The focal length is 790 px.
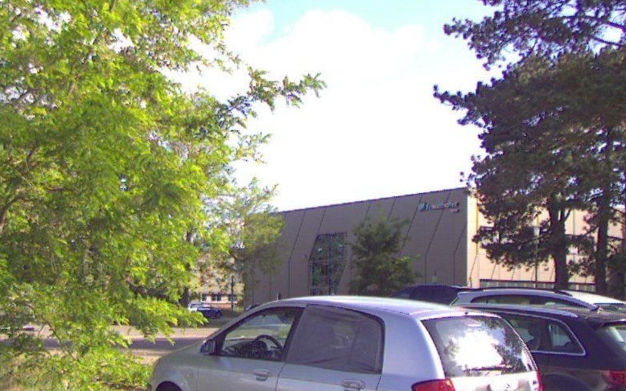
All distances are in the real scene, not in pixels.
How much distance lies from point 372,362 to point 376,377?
0.37 feet

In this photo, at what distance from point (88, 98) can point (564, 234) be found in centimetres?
4399

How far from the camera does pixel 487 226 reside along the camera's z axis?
5654cm

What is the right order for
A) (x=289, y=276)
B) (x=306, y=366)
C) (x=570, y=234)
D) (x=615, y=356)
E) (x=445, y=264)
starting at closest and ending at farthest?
1. (x=306, y=366)
2. (x=615, y=356)
3. (x=570, y=234)
4. (x=445, y=264)
5. (x=289, y=276)

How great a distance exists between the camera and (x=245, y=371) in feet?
21.8

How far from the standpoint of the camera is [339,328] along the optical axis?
20.2 ft

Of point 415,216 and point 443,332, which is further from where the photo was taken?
point 415,216

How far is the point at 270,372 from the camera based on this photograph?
6340 mm

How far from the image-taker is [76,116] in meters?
7.15

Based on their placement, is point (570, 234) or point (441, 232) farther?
point (441, 232)

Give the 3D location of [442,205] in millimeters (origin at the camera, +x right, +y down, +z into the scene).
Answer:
(10011, 936, 66608)

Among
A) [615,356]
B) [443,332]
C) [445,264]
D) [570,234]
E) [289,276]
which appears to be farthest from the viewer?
[289,276]

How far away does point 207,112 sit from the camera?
32.1ft

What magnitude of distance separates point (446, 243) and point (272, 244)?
65.4 feet

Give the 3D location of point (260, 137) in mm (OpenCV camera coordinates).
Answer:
(-832, -855, 12441)

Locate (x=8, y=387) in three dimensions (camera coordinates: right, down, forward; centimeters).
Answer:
(-326, 197, 800)

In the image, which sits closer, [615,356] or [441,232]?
[615,356]

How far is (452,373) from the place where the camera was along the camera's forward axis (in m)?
5.64

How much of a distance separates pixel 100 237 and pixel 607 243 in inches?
1806

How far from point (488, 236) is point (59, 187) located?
149 ft

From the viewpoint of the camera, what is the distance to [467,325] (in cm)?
683

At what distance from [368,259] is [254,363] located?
4809cm

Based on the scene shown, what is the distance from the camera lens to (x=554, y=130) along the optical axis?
25.4 meters
